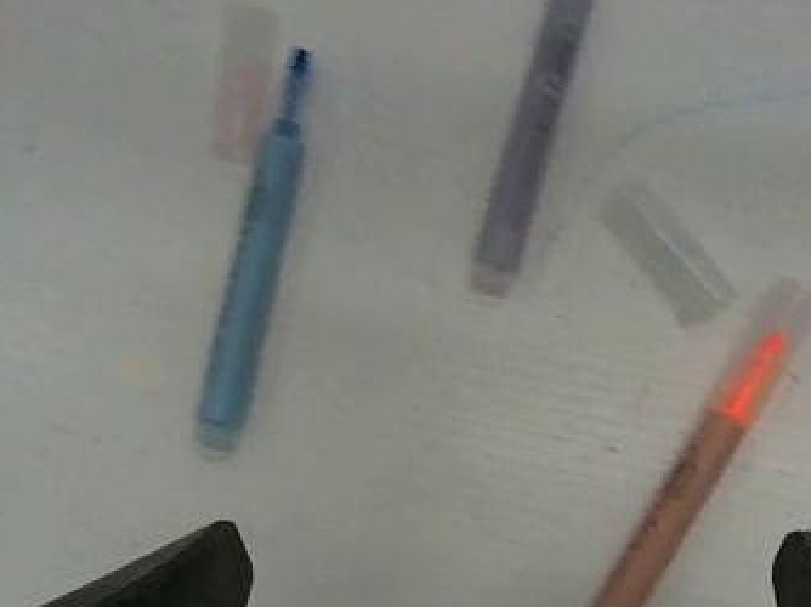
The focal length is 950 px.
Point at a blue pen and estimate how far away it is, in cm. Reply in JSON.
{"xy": [275, 178], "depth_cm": 24.2}
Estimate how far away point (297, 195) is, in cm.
24.8
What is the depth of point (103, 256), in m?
0.248
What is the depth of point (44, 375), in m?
0.246
